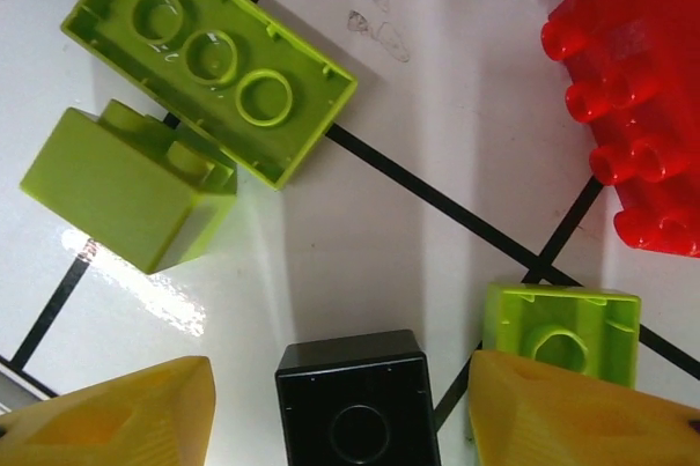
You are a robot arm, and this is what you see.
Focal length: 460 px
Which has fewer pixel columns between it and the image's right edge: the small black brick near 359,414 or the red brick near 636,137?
the red brick

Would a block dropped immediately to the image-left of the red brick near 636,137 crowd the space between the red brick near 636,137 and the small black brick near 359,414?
yes

